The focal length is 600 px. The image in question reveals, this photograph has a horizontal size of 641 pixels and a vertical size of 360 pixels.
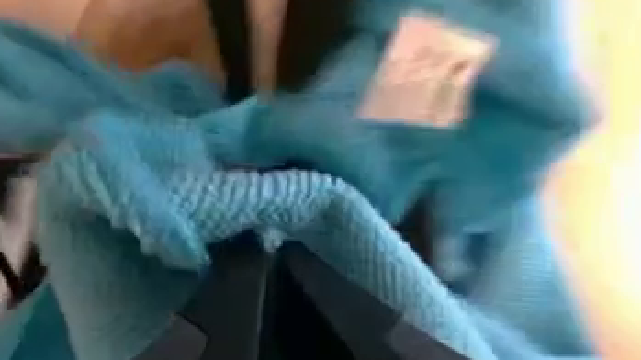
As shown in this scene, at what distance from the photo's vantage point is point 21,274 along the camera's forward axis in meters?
0.131

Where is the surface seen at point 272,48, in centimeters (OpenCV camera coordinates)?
(-1.0, -2.7, 12.4)

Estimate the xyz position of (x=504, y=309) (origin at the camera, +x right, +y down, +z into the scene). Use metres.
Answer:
(0.042, 0.030, 0.149)

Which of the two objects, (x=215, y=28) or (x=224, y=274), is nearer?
(x=224, y=274)

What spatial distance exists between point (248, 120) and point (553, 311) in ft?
0.294

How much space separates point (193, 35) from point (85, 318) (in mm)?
109

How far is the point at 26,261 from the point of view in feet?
0.434

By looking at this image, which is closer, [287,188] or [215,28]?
[287,188]

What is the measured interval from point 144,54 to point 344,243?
0.102 m

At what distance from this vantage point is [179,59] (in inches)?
6.78

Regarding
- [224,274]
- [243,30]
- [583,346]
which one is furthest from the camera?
[583,346]

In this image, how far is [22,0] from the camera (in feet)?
0.529

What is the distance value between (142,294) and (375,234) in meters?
0.038

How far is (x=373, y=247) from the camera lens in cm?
9.7

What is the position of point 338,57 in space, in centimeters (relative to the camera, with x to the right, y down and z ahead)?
(0.4, -2.7, 13.4)

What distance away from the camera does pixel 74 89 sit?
139mm

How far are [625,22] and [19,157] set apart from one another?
221 mm

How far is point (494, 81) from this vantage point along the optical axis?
5.53 inches

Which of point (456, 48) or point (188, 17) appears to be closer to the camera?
point (456, 48)

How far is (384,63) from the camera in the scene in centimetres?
13.6

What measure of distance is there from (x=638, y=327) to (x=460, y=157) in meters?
0.098

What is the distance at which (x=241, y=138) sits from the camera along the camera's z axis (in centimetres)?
11.8

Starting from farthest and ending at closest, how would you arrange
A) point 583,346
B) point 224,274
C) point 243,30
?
point 583,346 > point 243,30 > point 224,274
